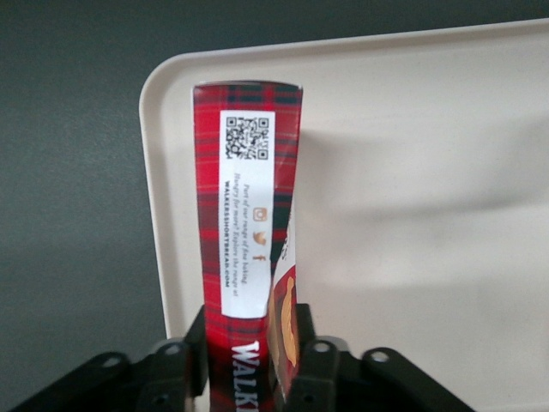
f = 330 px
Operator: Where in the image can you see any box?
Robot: (248,215)
